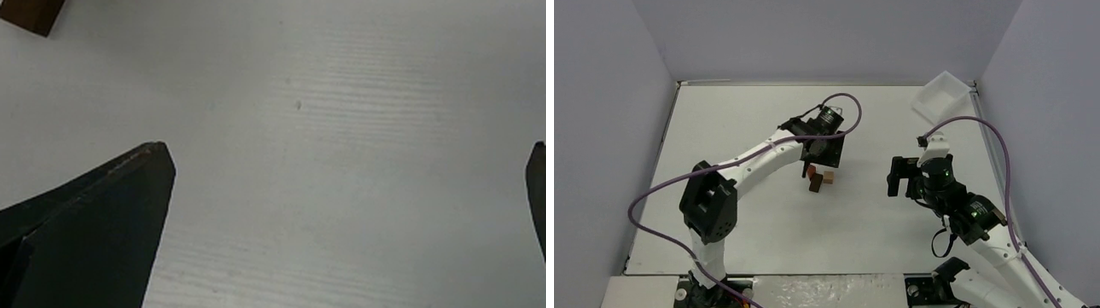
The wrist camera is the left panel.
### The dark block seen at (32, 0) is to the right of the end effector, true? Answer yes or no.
no

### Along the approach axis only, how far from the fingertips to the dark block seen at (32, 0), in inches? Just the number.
7.5

